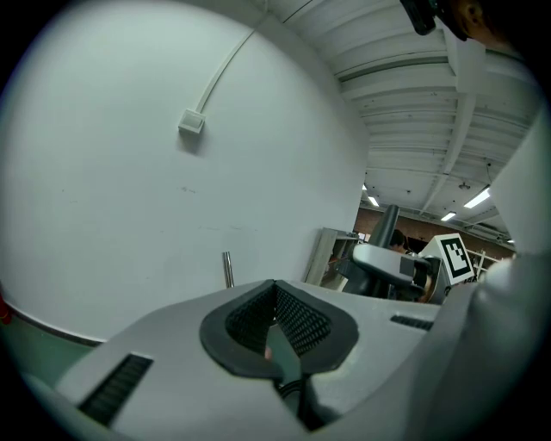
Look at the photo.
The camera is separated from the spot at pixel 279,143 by 69 cm.
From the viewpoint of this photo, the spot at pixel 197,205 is 51 cm away.
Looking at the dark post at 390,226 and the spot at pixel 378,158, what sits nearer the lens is the dark post at 390,226.
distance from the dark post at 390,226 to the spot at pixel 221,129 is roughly 67 cm
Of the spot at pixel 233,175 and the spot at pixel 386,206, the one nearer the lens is the spot at pixel 233,175.
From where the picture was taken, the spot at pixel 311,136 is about 83 cm away.
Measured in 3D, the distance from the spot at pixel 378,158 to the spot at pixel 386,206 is 329 cm.
